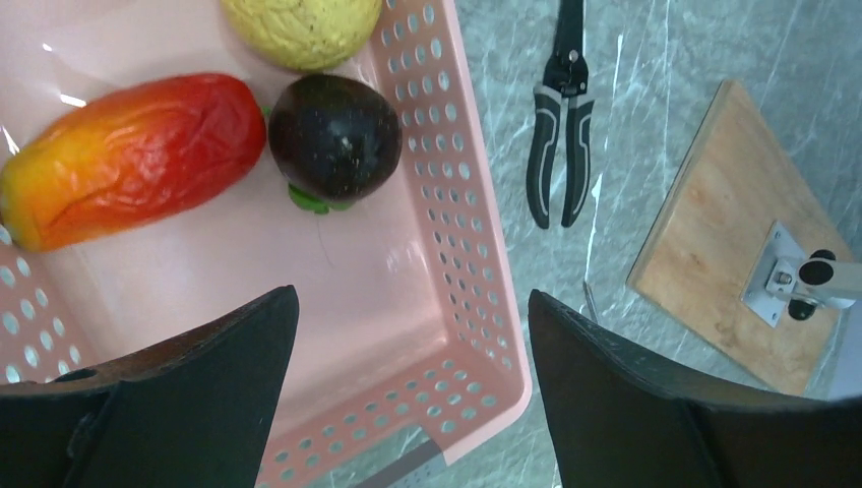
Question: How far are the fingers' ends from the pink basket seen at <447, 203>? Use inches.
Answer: approximately 4.3 inches

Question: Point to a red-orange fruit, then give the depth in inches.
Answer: <132, 158>, 6.7 inches

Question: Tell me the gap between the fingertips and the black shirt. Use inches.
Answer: I can't spot any black shirt.

